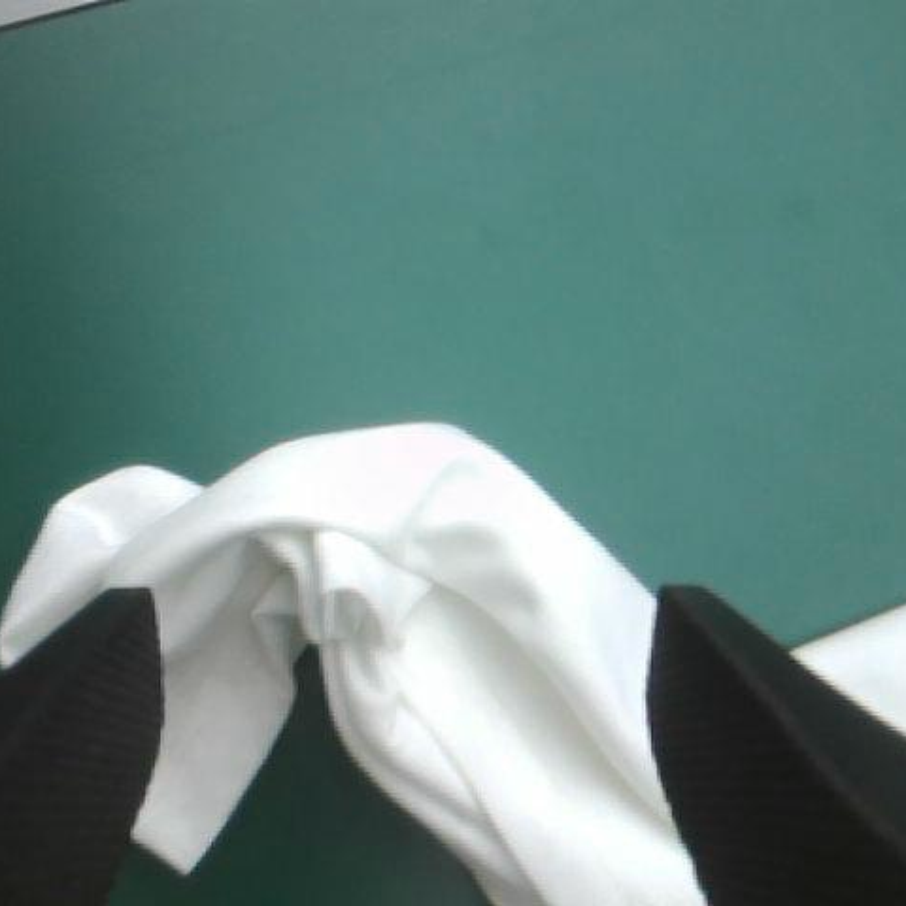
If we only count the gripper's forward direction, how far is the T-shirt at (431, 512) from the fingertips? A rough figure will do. 4 in
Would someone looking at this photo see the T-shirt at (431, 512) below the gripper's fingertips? no
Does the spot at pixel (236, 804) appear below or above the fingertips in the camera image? below
